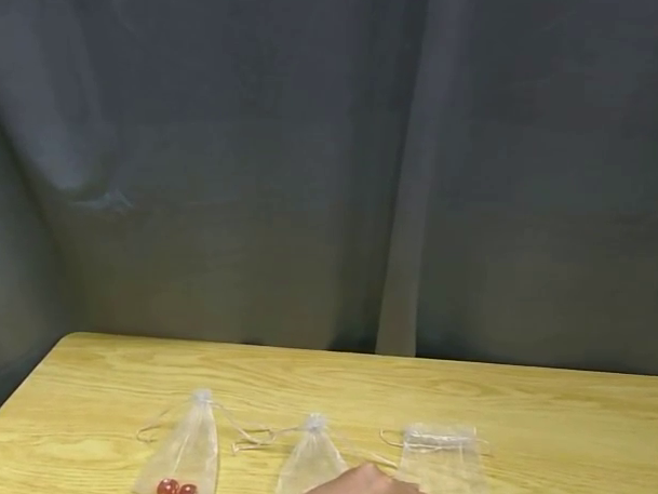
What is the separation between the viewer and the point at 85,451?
574mm

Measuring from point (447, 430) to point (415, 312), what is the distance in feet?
0.602

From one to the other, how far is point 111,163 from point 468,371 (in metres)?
0.550

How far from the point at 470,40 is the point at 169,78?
0.296m

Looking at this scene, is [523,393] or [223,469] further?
[523,393]

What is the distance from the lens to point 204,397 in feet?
1.891

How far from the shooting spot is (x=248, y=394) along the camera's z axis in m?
0.668

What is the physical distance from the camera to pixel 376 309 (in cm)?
77.4

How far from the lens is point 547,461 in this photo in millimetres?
584

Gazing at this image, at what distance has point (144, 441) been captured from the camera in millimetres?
591

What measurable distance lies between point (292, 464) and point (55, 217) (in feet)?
1.439

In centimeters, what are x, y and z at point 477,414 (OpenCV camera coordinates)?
(18.0, 22.9, 64.4)

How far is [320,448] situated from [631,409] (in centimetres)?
40.2

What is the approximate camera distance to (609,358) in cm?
75.2

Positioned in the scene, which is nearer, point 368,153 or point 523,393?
point 368,153

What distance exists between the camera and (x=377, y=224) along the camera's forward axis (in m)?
0.673

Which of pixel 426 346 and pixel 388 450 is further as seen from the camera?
pixel 426 346

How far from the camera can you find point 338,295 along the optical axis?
70.8cm

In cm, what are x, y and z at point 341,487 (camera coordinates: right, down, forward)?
(1.1, 23.8, 45.5)

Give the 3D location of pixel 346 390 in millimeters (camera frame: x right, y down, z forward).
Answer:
(22, 211, 690)

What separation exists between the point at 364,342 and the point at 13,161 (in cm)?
54.6
